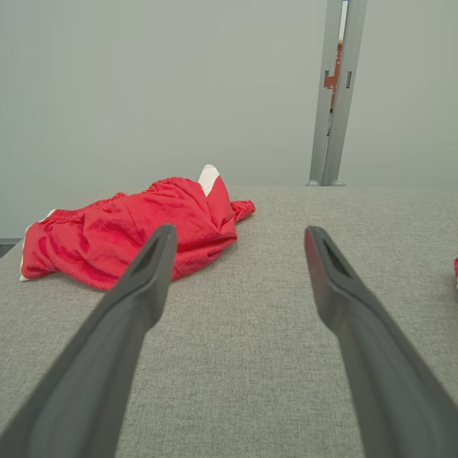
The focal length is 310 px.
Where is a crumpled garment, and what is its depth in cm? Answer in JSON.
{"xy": [129, 235], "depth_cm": 30.9}
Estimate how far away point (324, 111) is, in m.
0.719
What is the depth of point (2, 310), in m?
0.274
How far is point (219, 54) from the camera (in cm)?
66.3
